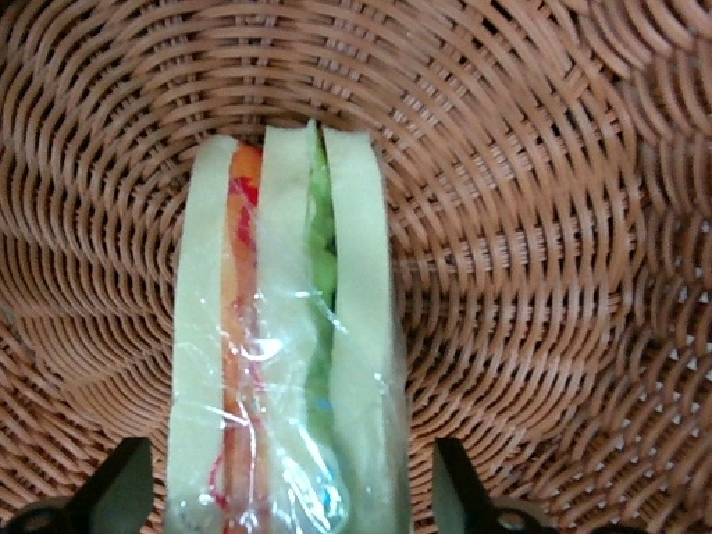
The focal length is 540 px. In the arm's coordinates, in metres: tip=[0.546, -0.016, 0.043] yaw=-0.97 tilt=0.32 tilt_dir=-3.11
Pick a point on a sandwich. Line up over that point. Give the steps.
Sandwich: pixel (288, 397)
Going straight down, the gripper lands at: (315, 393)
Error right in the picture ≈ 0.008 m (as if seen from straight overhead; perspective puts the point's pixel left of the landing spot)
Error up in the picture ≈ 0.047 m
Picture right, in the arm's axes = (cos(yaw), sin(yaw)) = (cos(-0.97), sin(-0.97)) = (0.565, -0.825)
Picture up, in the arm's axes = (-sin(yaw), cos(yaw)) = (0.825, 0.565)
Move = error right × picture right + error up × picture up = 0.008 × (0.565, -0.825) + 0.047 × (0.825, 0.565) = (0.043, 0.020) m
New position = tip + move = (0.546, -0.016) + (0.043, 0.020) = (0.589, 0.004) m
Length of the move = √(0.043² + 0.020²) = 0.047 m
Lined up before the move (within 0.02 m)? 0.047 ≥ 0.02, so no
